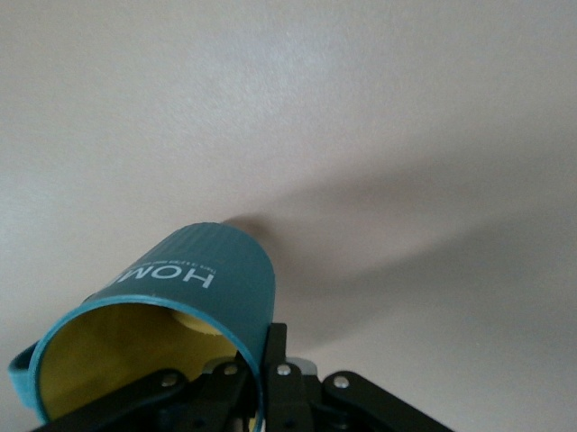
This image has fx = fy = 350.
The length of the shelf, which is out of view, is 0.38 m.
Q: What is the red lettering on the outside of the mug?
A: The lettering is white, not red.
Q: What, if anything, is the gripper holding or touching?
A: The gripper is holding a blue mug with a yellow interior.
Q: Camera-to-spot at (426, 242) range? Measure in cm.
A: 22.6 cm
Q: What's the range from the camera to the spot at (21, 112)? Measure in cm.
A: 24.7 cm
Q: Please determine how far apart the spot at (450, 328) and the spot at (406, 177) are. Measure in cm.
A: 10.9 cm
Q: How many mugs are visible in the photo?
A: One mug.
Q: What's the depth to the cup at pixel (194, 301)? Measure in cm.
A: 11.6 cm
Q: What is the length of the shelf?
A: 0.38 m.
